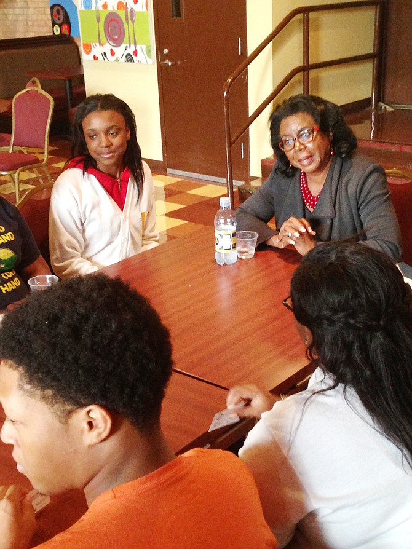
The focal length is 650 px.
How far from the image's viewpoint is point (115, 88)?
21.9 feet

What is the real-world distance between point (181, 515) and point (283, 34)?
15.9 ft

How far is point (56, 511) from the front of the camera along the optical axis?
114 cm

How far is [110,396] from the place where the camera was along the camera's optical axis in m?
0.90

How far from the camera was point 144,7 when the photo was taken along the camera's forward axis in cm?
598

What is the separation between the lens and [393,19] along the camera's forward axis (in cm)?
577

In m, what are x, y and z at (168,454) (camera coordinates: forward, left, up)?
(0.99, 0.06, -0.27)

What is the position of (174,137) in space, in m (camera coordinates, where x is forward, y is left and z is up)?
(6.31, 0.30, 1.32)

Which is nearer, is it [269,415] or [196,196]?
[269,415]

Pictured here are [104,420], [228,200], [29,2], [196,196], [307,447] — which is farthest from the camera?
[29,2]

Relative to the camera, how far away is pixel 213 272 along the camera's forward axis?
2211 mm

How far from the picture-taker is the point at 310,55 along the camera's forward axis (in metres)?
5.33

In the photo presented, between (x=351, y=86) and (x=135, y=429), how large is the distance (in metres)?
5.44

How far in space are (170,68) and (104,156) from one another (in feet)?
12.1

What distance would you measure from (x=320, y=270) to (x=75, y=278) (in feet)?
1.49

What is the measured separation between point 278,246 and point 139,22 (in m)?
4.46

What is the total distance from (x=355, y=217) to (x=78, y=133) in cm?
119

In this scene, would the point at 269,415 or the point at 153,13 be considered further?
the point at 153,13

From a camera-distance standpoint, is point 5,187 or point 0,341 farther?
point 5,187

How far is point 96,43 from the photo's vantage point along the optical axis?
6.59 m

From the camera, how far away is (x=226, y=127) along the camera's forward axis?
462 cm

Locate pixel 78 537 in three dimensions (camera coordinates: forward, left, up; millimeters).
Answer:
(770, 150, -310)

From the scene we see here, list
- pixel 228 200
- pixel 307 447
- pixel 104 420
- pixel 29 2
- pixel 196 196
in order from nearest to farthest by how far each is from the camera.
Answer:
pixel 104 420 → pixel 307 447 → pixel 228 200 → pixel 196 196 → pixel 29 2
